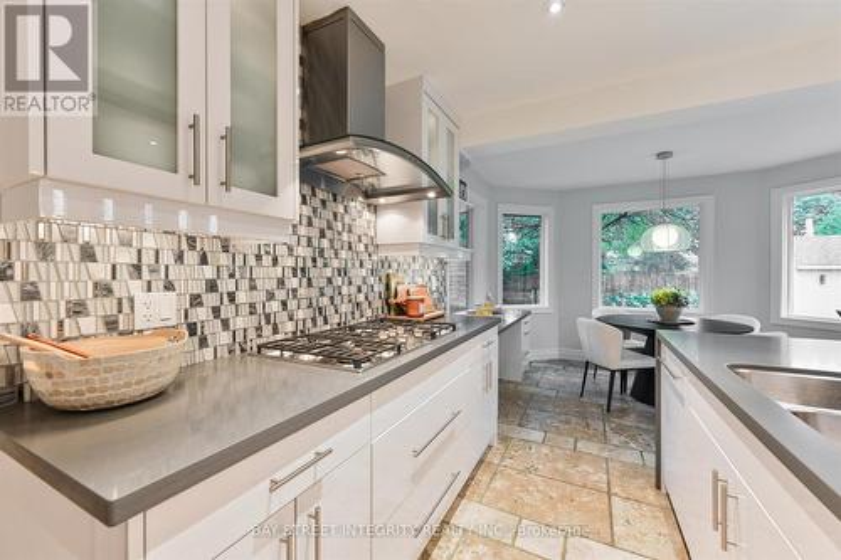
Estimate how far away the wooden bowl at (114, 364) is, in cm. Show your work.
Endpoints: (25, 380), (185, 360)
True size ~ 33.3 cm
Size in pixels = sqrt((185 - 25)**2 + (380 - 360)**2) = 161 px
Focal length ~ 360 px
Depth = focal length * true size / size in pixels = 360 * 33.3 / 161 = 74.5 cm
